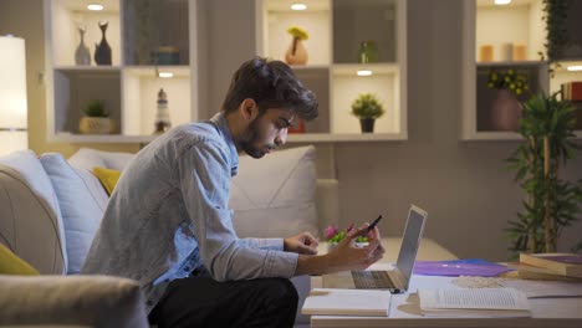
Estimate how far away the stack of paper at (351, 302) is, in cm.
161.5
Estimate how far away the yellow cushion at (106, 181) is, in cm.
295.9
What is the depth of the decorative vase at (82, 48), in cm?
392.8
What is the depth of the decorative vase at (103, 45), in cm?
392.8
